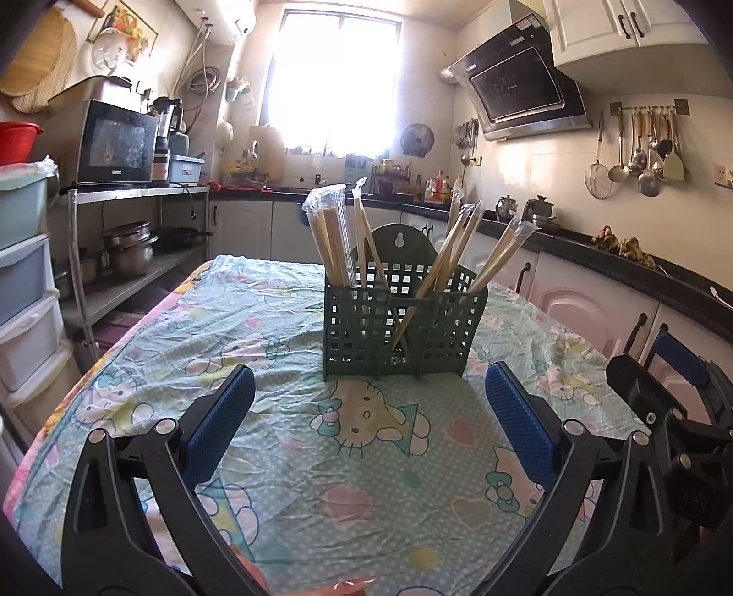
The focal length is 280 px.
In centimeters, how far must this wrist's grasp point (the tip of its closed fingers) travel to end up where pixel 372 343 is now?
16.4

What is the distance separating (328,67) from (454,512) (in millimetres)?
2745

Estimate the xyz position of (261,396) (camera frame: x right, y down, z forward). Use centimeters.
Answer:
(-10.1, 10.2, 24.8)

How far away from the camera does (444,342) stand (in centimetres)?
30.9

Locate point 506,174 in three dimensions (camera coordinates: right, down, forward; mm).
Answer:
(892, -740, 1521)

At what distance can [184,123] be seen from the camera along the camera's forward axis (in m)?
1.317

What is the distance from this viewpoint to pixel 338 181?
2137mm

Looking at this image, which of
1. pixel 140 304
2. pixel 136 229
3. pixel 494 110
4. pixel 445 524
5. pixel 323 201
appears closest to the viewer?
pixel 445 524

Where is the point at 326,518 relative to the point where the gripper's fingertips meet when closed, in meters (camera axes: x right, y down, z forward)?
(-0.025, 0.114, 0.010)

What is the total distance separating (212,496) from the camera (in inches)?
5.29

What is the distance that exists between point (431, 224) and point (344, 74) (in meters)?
1.712

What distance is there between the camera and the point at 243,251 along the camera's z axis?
5.474ft

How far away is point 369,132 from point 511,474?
242.2cm

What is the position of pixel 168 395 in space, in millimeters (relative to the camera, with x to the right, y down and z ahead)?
(-195, 103, 215)

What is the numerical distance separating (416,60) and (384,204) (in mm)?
1577

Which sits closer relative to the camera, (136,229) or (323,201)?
(323,201)

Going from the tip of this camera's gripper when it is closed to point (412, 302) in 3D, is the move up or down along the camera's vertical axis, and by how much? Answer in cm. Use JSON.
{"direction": "up", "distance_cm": 2.4}

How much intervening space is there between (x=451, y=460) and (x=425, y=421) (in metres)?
0.052

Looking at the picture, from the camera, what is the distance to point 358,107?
2.019 m

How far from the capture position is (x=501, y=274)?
834mm

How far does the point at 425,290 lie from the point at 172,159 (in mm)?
1398

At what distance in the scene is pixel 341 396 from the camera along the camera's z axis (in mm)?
267

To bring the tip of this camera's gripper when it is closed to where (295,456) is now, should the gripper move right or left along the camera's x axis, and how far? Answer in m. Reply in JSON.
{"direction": "left", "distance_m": 0.055}

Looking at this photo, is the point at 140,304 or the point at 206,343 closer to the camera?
the point at 206,343

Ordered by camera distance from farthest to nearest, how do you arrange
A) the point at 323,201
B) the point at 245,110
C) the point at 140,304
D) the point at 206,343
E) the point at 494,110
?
1. the point at 245,110
2. the point at 494,110
3. the point at 140,304
4. the point at 206,343
5. the point at 323,201

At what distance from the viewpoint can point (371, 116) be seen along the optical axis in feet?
6.733

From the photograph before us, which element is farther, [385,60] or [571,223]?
[385,60]
